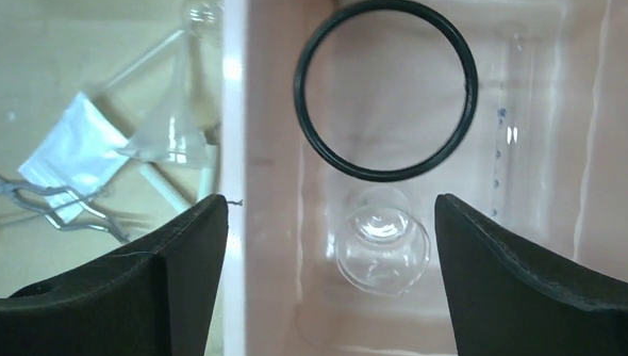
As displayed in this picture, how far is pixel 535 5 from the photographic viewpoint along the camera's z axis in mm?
299

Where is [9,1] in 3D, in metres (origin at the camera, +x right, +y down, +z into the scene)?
(-0.231, -0.134, 0.351)

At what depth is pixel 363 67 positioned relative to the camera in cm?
32.4

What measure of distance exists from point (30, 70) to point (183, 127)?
13.0cm

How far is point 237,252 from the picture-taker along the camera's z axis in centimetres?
21.0

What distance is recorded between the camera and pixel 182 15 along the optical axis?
0.335 meters

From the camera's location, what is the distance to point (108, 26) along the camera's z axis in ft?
1.131

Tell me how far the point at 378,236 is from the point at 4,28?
1.071 feet

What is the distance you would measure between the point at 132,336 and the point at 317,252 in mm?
279

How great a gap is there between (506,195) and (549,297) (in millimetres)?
279

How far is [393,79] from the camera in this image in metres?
0.323

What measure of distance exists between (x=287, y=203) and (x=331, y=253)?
9.2 cm

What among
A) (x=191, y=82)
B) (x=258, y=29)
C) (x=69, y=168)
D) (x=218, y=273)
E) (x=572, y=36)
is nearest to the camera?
(x=218, y=273)

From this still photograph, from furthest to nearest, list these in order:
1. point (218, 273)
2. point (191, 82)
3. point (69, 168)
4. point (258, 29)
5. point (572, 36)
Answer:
1. point (69, 168)
2. point (191, 82)
3. point (572, 36)
4. point (258, 29)
5. point (218, 273)

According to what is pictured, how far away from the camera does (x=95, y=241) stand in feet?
1.264

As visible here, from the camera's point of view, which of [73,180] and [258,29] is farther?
[73,180]

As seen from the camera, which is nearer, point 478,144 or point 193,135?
point 478,144

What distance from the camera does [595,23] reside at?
0.931 feet

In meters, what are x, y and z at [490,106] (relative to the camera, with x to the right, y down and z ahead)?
(0.124, -0.050, 0.317)

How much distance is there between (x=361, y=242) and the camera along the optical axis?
1.156ft

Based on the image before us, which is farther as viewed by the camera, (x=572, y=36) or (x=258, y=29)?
(x=572, y=36)

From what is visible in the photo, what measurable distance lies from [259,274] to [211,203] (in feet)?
0.350

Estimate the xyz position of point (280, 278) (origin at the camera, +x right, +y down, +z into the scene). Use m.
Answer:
(-0.020, 0.060, 0.284)
